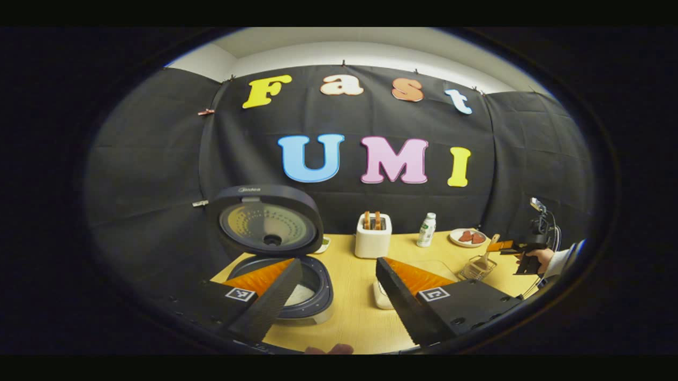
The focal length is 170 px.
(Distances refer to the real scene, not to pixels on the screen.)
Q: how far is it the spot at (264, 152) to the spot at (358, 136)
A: 501 mm
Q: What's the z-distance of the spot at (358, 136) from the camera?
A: 806 mm
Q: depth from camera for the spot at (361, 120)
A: 786 mm
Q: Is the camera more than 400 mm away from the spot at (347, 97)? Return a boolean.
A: true
